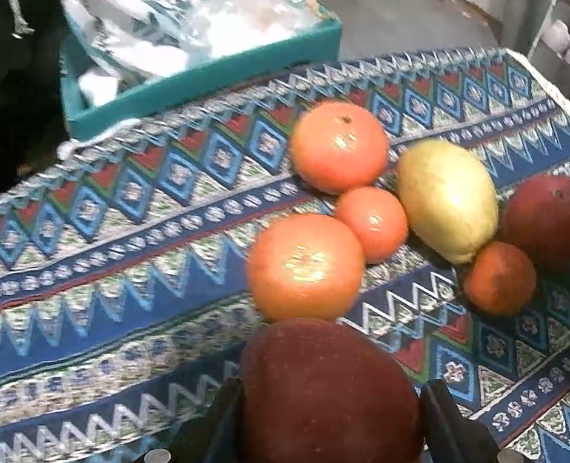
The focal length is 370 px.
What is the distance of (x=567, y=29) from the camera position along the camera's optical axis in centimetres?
71.8

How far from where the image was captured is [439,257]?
24.1 centimetres

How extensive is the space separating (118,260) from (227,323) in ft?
0.293

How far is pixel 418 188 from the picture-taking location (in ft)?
0.696

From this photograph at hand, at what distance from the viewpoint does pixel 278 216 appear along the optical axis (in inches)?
10.20

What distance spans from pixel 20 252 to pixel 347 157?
242 mm

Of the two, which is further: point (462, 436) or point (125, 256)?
point (125, 256)

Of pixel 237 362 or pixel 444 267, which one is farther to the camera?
pixel 444 267

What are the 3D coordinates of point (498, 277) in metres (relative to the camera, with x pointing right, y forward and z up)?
(0.124, 0.191, -0.024)

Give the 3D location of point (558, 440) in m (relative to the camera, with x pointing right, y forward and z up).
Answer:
(0.159, 0.148, -0.118)

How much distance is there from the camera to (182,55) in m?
0.433

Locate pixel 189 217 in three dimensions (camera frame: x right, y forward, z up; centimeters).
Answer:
(-6.7, 25.5, 1.1)

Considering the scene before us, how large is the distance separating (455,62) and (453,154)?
0.663 ft

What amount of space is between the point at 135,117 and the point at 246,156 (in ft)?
0.638

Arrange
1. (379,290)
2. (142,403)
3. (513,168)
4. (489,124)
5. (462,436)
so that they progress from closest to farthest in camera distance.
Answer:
(462,436) → (142,403) → (379,290) → (513,168) → (489,124)

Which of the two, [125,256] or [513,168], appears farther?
[513,168]

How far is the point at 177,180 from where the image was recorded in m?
0.266

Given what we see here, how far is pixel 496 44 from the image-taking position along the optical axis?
45.57 inches

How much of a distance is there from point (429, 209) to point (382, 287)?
2.33 inches

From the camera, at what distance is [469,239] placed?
0.200 metres

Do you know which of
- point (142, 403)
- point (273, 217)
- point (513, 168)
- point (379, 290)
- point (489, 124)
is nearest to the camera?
point (142, 403)

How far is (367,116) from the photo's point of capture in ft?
0.783

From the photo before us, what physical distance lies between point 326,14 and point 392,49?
772 millimetres
